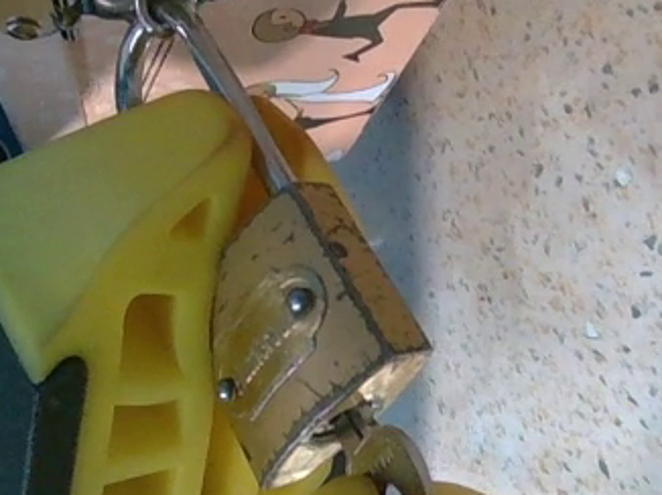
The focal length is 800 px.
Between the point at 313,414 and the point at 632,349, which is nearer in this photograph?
the point at 313,414

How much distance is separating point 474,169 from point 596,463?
0.262ft

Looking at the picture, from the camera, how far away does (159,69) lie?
0.451 ft

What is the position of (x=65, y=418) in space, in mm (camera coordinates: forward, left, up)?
(93, 30, -19)

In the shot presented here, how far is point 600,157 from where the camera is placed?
0.509 ft

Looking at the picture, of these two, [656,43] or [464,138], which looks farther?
[464,138]

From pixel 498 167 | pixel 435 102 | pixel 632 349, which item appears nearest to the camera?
pixel 632 349

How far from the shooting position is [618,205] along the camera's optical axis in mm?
154

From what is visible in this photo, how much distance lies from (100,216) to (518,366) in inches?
5.74

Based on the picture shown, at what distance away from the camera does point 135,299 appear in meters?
0.10

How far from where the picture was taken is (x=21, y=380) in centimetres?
9.2

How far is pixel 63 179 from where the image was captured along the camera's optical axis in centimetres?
10.2

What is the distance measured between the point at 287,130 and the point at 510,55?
8.8 centimetres

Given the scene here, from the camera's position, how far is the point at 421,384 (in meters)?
0.30

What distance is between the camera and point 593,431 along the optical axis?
0.19 meters

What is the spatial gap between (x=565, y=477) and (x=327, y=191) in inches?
5.56

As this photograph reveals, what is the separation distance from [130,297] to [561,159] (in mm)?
106

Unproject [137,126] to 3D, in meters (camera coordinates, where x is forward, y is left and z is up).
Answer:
(0.104, 0.025, 0.016)

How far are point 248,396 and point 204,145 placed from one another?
1.24 inches

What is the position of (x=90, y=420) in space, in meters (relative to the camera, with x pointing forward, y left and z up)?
(0.095, 0.028, -0.020)

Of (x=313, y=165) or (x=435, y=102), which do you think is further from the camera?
(x=435, y=102)

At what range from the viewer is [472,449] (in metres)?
0.27

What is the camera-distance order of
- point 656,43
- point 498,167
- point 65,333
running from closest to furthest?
point 65,333
point 656,43
point 498,167
